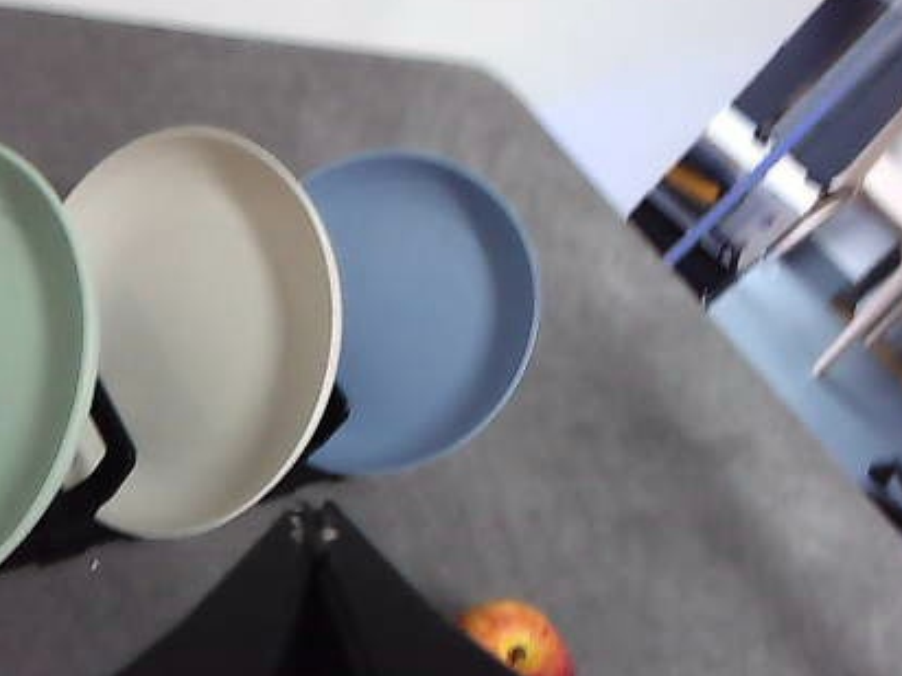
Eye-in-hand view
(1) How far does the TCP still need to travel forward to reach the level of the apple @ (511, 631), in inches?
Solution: The apple @ (511, 631): 12.7 in.
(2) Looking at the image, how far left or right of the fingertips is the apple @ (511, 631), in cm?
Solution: 10.5 cm to the right or so.
